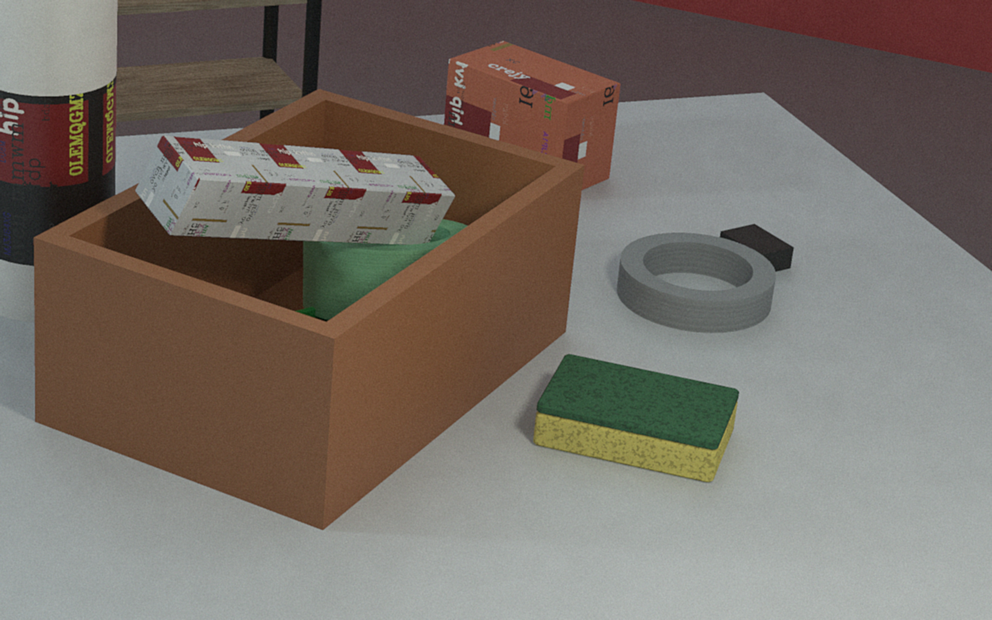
Prompt: What's nearer the camera in this picture, the sponge at x=636, y=417 or the box at x=535, y=105?
Response: The sponge is nearer the lens.

Prompt: What's nearer the camera in this picture, the point at x=217, y=117 or the point at x=184, y=270?
Response: The point at x=184, y=270 is nearer the lens.

Prompt: What's nearer the camera in this picture, the point at x=334, y=262 or the point at x=381, y=101?
Response: The point at x=334, y=262 is nearer the lens.

Prompt: What's nearer the camera in this picture, the point at x=628, y=424 or the point at x=508, y=44?
Response: The point at x=628, y=424 is nearer the lens.

